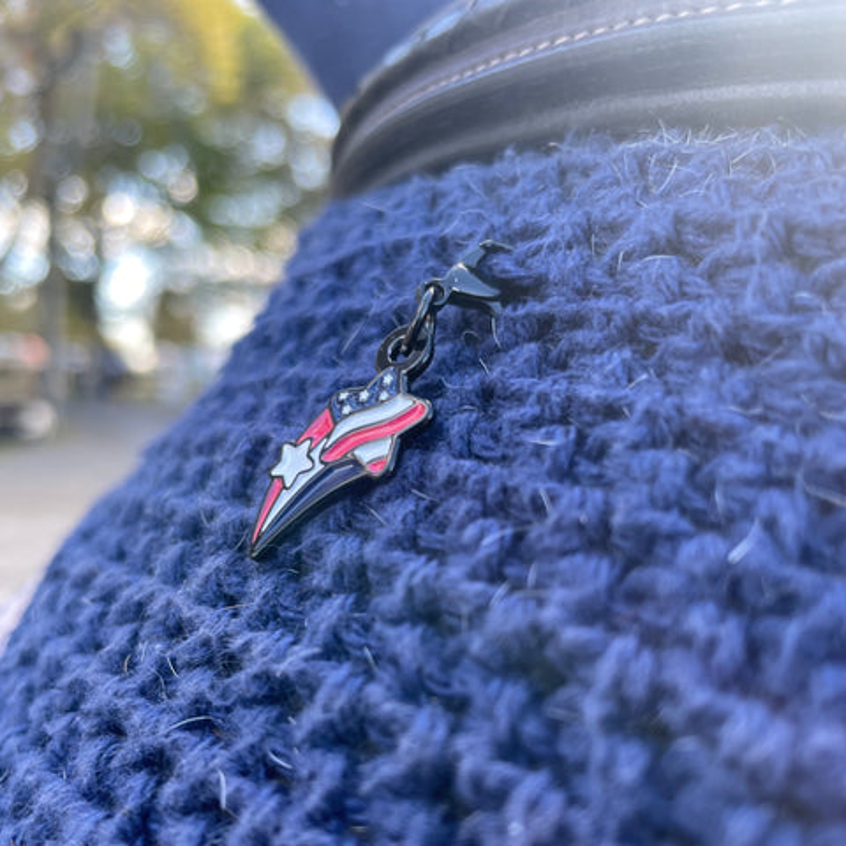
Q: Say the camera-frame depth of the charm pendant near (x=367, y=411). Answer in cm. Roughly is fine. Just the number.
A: 11
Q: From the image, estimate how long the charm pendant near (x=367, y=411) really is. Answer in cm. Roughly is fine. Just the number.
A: 4
